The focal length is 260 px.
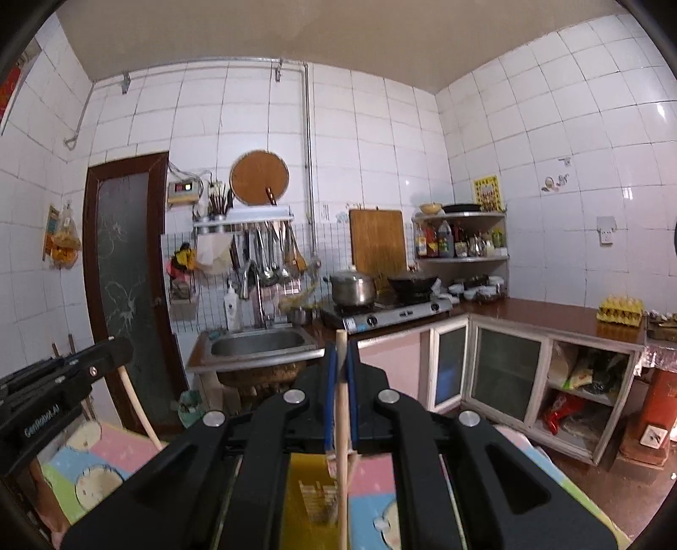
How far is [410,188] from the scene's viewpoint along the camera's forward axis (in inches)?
76.19

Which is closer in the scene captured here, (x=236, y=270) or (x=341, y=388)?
(x=341, y=388)

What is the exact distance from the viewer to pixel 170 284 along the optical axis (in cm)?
129.2

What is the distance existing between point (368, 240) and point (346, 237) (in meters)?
0.156

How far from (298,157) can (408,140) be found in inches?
38.54

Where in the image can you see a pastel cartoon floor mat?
[97, 466]

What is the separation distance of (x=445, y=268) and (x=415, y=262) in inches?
12.07

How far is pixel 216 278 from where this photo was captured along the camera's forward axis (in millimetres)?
1423

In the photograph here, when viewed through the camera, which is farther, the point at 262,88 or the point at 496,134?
the point at 496,134

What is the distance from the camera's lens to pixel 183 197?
1.277 m

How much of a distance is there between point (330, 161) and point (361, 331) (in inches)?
45.37

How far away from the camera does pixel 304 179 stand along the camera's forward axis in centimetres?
160.2

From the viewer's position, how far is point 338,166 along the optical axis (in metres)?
1.686

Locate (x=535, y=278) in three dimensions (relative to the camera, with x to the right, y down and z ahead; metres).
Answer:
(1.392, 0.002, 1.466)

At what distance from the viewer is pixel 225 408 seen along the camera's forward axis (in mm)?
1326

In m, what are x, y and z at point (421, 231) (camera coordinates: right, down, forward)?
(0.636, -0.363, 1.941)

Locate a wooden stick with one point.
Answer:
[343,466]

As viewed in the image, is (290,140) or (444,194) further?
(444,194)

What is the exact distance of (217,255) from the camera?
1.276m
